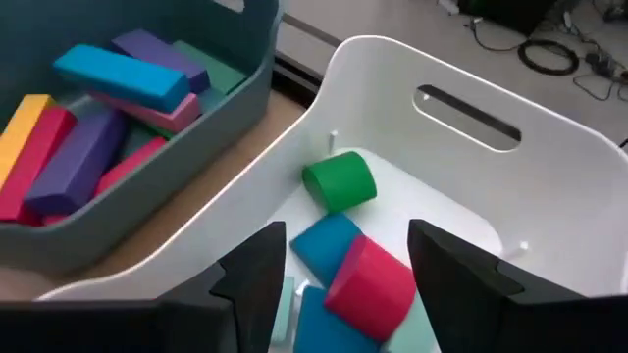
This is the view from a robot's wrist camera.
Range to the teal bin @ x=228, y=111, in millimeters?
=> ~179 mm
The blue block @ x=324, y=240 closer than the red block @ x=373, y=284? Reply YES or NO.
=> NO
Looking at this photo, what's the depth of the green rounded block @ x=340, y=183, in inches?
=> ~6.5 in
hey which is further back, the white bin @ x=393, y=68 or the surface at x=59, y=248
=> the white bin @ x=393, y=68
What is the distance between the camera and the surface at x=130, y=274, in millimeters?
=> ~107 mm
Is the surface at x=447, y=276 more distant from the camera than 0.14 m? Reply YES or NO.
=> NO
